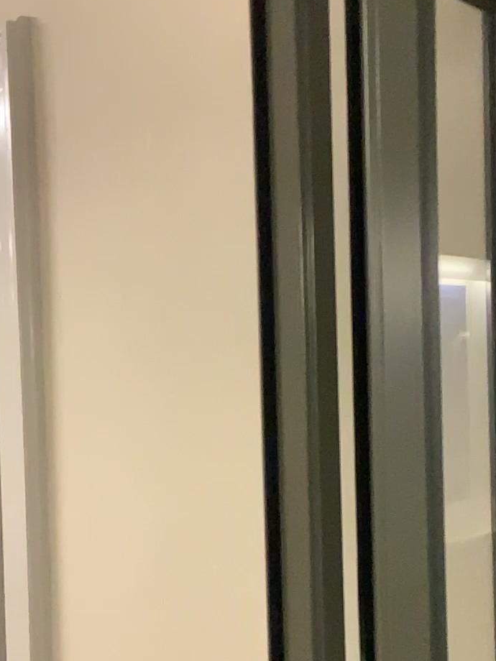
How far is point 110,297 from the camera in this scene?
2868 mm

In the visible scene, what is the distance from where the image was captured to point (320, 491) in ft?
3.98

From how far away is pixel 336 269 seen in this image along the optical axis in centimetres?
119

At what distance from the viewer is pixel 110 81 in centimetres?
288

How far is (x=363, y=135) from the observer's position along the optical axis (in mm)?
1149

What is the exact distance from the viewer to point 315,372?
122 centimetres

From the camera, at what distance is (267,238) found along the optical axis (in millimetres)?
1250

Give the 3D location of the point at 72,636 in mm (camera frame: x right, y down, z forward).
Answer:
(-455, 794, 2945)

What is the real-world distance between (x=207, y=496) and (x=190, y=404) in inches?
8.6

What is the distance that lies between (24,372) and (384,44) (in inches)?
82.2

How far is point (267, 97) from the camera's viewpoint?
1224mm

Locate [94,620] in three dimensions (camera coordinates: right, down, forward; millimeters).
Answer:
(-393, 740, 2897)

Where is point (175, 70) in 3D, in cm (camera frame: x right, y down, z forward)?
(-17, -60, 273)

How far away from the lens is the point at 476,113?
1.15 m
